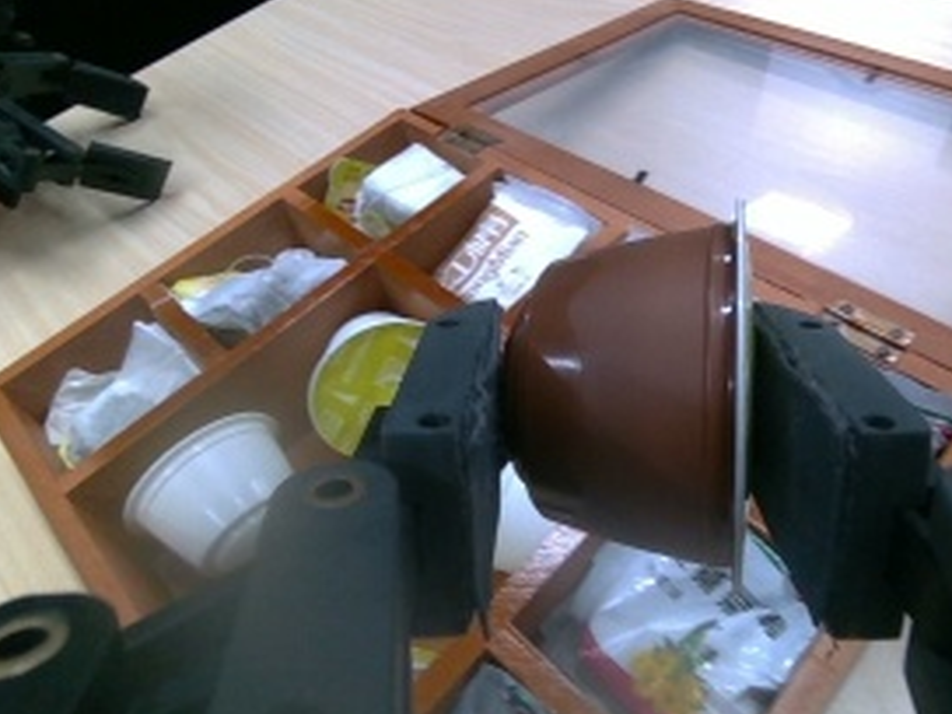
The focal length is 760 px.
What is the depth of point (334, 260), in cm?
28.7
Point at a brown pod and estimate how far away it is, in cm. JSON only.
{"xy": [621, 348], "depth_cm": 8.9}
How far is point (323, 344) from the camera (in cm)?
27.1
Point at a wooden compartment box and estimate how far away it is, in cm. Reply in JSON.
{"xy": [946, 190], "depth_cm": 31.6}
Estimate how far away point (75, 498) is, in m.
0.226
